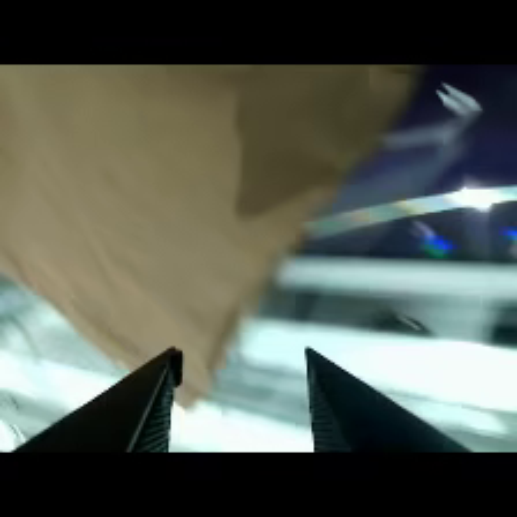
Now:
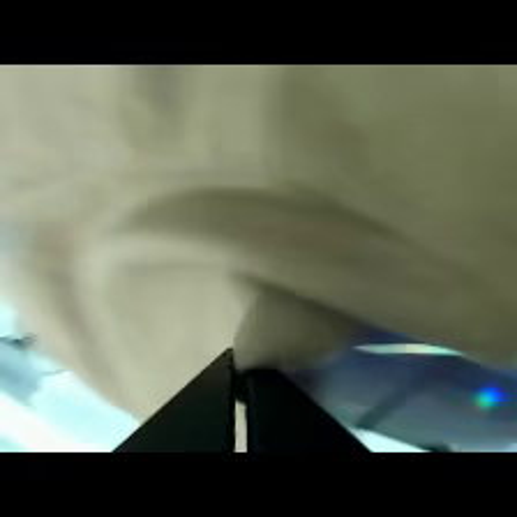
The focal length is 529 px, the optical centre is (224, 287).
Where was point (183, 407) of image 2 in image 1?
on the gripper
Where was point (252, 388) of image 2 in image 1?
on the gripper
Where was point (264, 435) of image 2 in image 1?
on the gripper
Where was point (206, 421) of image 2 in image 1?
on the gripper
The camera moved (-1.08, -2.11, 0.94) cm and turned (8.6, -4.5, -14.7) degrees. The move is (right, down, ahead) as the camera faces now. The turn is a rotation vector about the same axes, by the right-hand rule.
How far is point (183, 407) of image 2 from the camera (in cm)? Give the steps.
Match in image 1: it moves with the camera, so can't triangulate
Depth ≈ 12.1 cm
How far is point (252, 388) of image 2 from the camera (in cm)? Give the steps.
Match in image 1: it moves with the camera, so can't triangulate
Depth ≈ 13.6 cm
